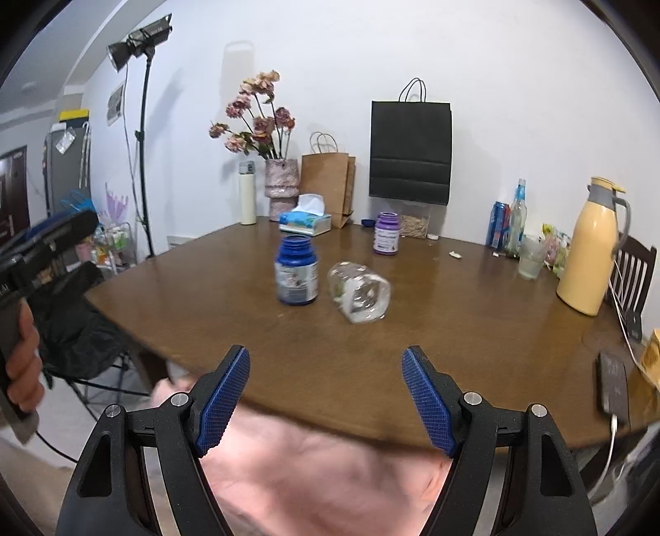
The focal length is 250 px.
Which is nearer in depth, the spot at pixel (151, 204) or the spot at pixel (472, 253)?
A. the spot at pixel (472, 253)
B. the spot at pixel (151, 204)
A
How much further from the camera does the spot at pixel (185, 179) appear to be than the spot at pixel (520, 403)?
A. 1.660 metres
B. 2.880 metres
C. 0.957 metres
D. 0.552 metres
C
Checking: how far is the spot at pixel (467, 250) from my camera right now?
A. 0.707 metres
B. 1.175 metres
A
What distance separates the spot at pixel (264, 234) from the camera?
A. 0.769 metres
B. 1.270 metres
A
